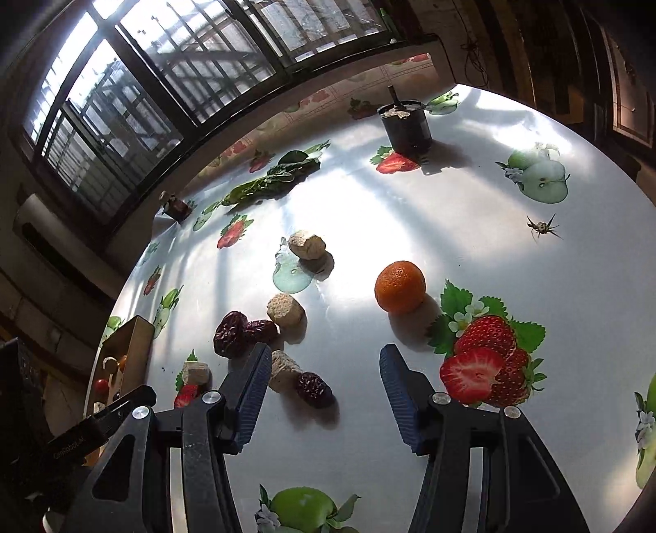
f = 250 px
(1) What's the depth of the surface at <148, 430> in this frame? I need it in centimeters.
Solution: ~5.4 centimeters
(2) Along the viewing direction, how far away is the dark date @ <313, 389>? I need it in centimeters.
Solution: ~15.0 centimeters
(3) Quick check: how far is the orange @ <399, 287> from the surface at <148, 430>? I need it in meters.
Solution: ~0.145 meters
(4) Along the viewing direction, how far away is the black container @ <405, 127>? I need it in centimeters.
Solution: ~24.7 centimeters
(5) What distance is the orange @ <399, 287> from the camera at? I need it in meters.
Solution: ~0.149 meters
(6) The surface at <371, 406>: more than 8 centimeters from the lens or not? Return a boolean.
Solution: true
